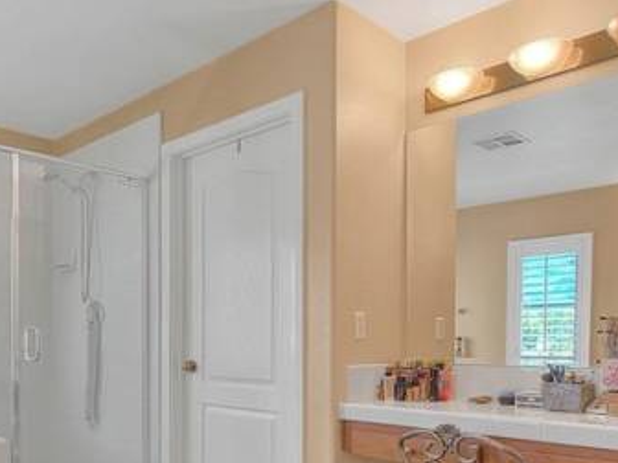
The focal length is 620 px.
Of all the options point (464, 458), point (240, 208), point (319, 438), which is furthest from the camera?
point (240, 208)

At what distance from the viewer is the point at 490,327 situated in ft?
9.72

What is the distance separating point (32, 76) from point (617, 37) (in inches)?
107

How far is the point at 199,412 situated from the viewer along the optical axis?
3.28 m

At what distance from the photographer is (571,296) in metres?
2.82

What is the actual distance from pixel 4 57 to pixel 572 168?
2.72m

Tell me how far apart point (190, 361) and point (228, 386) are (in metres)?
0.32

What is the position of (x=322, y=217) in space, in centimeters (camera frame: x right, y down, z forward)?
(4, -5, 281)

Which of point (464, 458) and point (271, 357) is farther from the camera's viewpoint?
point (271, 357)

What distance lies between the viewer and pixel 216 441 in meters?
3.19

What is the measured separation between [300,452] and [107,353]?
1.30m

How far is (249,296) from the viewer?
316cm

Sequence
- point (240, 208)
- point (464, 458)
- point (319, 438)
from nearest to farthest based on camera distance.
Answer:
1. point (464, 458)
2. point (319, 438)
3. point (240, 208)

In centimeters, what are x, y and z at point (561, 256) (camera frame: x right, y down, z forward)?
(102, 13, 288)

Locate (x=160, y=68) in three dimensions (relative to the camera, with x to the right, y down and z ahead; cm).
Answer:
(-82, -87, 339)

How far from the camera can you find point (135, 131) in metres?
3.74

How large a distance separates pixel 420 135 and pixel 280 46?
0.79 meters

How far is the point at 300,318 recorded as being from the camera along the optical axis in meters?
2.83

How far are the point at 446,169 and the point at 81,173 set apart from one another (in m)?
1.92

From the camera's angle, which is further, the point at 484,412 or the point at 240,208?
the point at 240,208

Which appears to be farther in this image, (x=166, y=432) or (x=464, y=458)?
(x=166, y=432)

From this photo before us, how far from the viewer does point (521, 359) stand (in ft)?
9.39

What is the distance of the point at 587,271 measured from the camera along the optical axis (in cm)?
282
